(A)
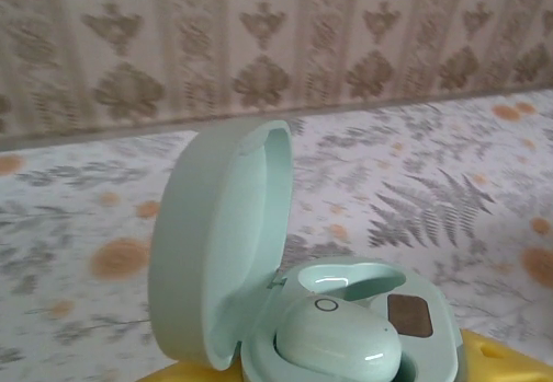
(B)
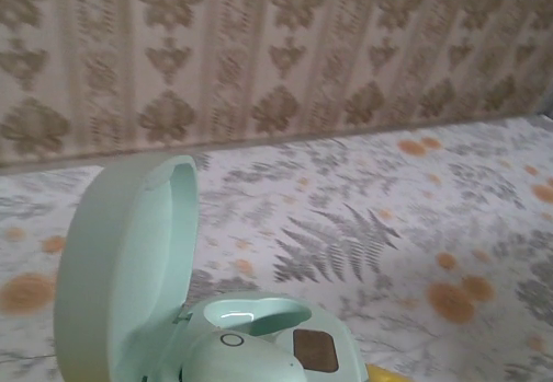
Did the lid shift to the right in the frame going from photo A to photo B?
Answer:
no
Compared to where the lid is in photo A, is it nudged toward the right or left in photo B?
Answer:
left
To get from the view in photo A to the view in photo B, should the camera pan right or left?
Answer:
right
